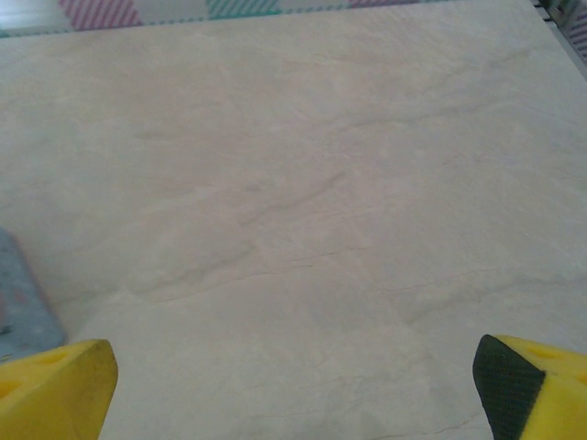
the surface at column 96, row 259 distance from the surface at column 168, row 198: 0.071 m.
the surface at column 253, row 91 camera distance: 0.357 m.
camera depth of the surface at column 93, row 194: 0.302 m.
